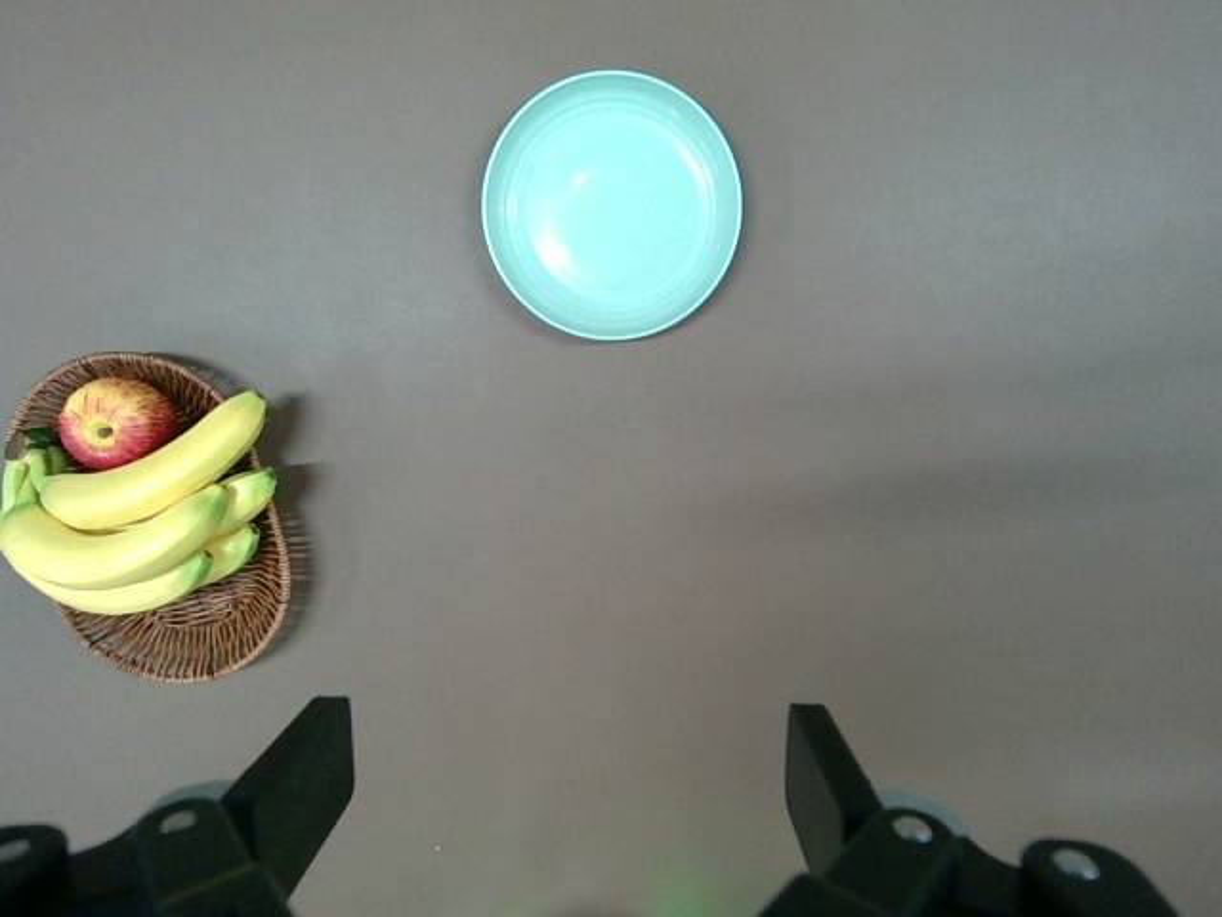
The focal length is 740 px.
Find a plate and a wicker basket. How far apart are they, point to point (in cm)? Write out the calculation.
Plate: at (613, 190), depth ≈ 57.9 cm
Wicker basket: at (205, 635), depth ≈ 63.4 cm
Offset across the image ≈ 50.6 cm
Depth offset = 63.4 - 57.9 = 5.5 cm
Straight-line distance = √(offset across the image² + depth offset²) = √(50.6² + 5.5²) = 50.9 cm
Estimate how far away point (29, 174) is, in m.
0.577
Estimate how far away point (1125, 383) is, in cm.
61.6
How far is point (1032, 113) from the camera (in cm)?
57.8
